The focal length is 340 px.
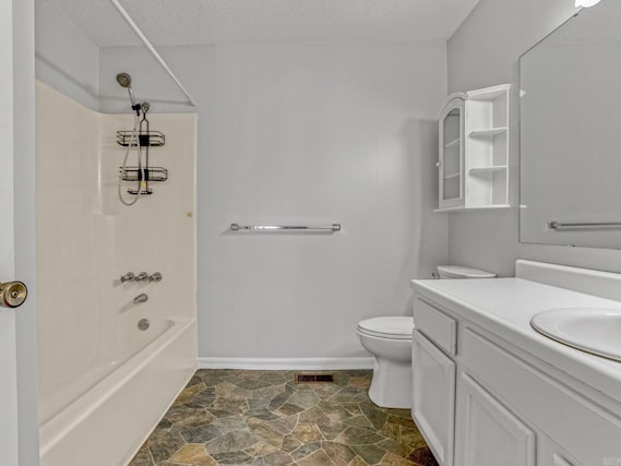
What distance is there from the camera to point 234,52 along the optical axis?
2404 millimetres

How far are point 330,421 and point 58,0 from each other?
2.86 metres

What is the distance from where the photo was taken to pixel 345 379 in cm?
228

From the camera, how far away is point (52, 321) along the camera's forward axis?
182cm

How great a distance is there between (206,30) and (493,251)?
7.43ft

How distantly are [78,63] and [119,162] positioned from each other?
2.21 ft

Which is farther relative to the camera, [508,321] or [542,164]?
[542,164]

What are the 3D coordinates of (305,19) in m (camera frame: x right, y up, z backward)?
(-0.04, 1.36, -2.16)

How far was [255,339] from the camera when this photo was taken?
96.2 inches

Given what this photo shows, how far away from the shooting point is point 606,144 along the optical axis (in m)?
1.27

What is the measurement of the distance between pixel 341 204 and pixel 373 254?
429 millimetres

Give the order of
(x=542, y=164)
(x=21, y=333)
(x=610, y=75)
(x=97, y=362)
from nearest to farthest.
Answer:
(x=21, y=333) < (x=610, y=75) < (x=542, y=164) < (x=97, y=362)

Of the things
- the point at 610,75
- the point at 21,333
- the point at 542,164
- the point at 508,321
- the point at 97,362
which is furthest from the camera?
the point at 97,362

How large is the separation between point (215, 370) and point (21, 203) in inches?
80.7

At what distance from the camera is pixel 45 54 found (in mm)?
1922

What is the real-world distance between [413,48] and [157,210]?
2.13m

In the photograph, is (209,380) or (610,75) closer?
(610,75)

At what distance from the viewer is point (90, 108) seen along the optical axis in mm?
2335

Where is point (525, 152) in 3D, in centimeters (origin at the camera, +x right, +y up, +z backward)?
(103, 39, -168)

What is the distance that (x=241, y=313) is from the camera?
8.01 ft

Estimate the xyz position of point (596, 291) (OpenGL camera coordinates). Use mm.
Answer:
(1009, -209, -1248)

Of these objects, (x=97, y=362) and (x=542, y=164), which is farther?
(x=97, y=362)

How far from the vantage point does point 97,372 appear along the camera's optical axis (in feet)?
6.69
